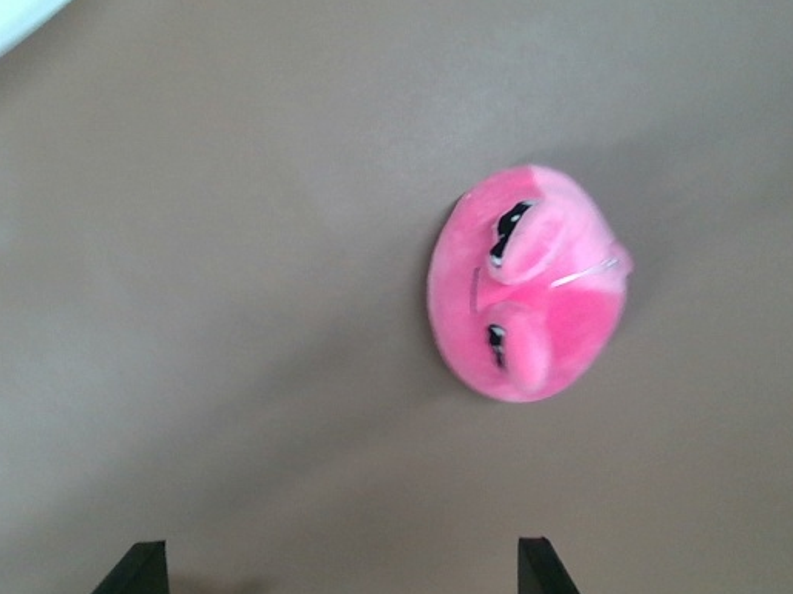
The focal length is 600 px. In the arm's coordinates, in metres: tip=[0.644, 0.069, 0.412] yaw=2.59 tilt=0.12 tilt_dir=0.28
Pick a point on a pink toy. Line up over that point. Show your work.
Pink toy: pixel (530, 266)
Spot straight below the gripper: (402, 306)
Error right in the image ≈ 0.088 m
Error up in the image ≈ 0.053 m
Image right, in the arm's axes = (cos(yaw), sin(yaw)) = (cos(2.59), sin(2.59)) = (-0.852, 0.524)
Image up, in the arm's axes = (-sin(yaw), cos(yaw)) = (-0.524, -0.852)
Move = error right × image right + error up × image up = 0.088 × (-0.852, 0.524) + 0.053 × (-0.524, -0.852) = (-0.103, 0.001) m
New position = tip + move = (0.644, 0.069) + (-0.103, 0.001) = (0.541, 0.070) m
Distance to move = √((-0.103)² + 0.001²) = 0.103 m
Lined up to begin with (within 0.02 m)? 0.103 ≥ 0.02, so no
